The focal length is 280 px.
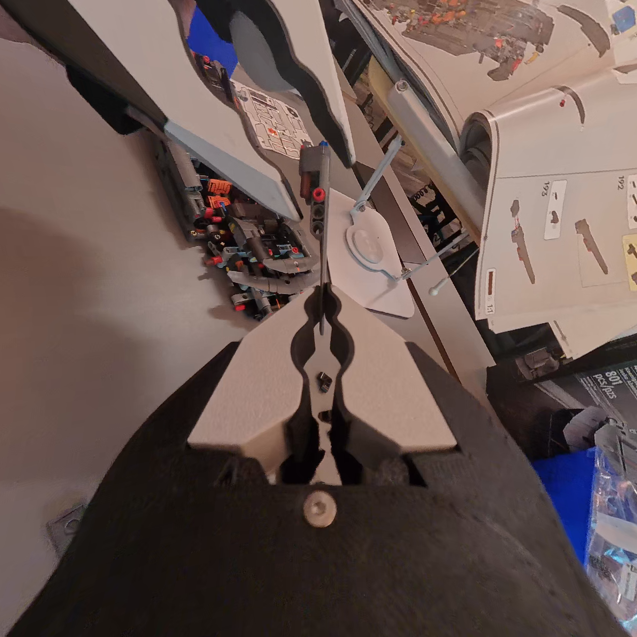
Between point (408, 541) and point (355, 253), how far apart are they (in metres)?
0.398

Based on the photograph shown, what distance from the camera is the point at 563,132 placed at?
247mm

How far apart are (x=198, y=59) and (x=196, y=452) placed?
38.3 cm

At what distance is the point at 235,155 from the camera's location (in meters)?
0.112

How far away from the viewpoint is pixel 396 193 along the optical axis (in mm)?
640

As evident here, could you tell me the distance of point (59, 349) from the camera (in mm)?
185

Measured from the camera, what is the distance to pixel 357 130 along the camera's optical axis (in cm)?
66.9

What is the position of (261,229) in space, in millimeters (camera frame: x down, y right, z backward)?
(-92, -59, -287)

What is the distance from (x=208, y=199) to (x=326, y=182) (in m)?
0.205

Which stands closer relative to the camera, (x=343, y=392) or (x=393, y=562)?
(x=393, y=562)

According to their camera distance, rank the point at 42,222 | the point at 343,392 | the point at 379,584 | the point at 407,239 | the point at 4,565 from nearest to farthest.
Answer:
the point at 379,584
the point at 343,392
the point at 4,565
the point at 42,222
the point at 407,239

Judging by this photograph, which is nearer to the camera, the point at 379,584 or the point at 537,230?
the point at 379,584

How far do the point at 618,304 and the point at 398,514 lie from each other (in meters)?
0.381

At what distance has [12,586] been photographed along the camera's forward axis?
0.451ft

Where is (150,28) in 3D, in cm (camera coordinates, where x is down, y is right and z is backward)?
(-9.3, -5.4, -8.9)

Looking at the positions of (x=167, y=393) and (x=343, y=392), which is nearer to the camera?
(x=343, y=392)

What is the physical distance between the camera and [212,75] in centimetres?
28.7

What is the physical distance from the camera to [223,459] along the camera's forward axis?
6.1 centimetres

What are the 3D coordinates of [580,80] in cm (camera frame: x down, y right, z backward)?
(-22.2, 24.4, -25.4)

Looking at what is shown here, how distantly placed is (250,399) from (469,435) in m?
0.055

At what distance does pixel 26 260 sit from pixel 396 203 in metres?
0.598

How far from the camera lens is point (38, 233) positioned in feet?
0.677

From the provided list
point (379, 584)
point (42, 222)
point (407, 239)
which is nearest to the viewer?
point (379, 584)
